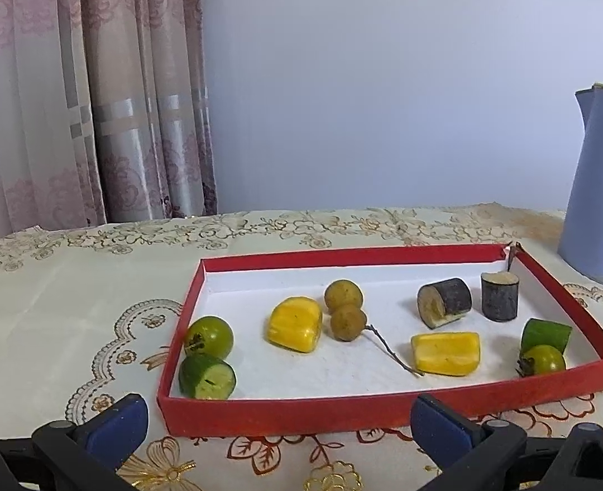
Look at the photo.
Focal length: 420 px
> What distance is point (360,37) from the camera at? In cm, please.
approx. 103.5 cm
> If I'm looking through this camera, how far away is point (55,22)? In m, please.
approx. 0.644 m
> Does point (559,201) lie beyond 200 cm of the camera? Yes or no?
no
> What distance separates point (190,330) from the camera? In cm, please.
approx. 27.9 cm
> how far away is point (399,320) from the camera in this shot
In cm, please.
approx. 33.5 cm
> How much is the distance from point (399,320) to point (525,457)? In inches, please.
approx. 10.2 in
